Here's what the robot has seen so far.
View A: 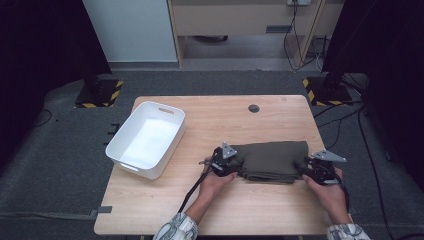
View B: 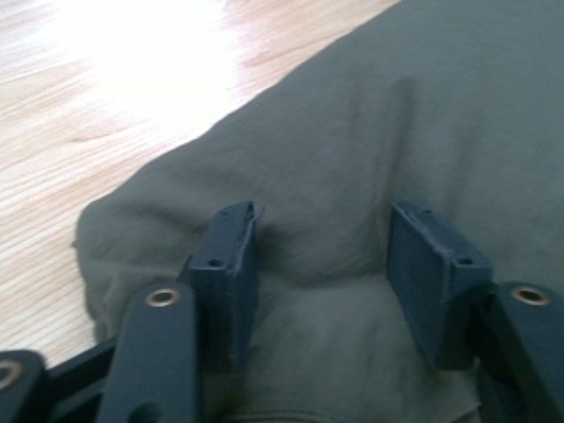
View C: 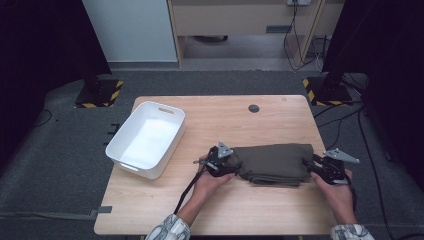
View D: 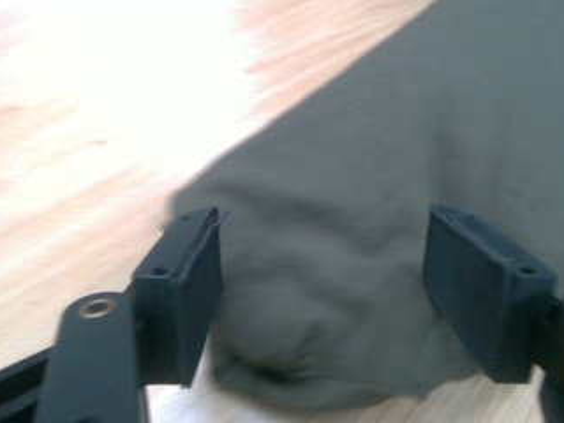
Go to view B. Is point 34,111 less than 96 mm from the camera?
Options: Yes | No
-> No
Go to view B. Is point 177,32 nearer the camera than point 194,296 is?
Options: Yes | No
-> No
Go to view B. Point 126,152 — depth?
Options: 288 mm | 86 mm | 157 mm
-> 157 mm
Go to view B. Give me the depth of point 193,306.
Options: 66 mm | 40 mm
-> 66 mm
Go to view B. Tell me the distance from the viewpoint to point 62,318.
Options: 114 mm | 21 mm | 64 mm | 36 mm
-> 114 mm
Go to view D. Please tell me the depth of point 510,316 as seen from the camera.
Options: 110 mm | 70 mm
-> 70 mm
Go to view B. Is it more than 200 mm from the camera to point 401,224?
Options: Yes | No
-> No
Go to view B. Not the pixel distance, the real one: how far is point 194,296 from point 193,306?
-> 3 mm
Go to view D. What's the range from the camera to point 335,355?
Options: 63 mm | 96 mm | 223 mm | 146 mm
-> 96 mm
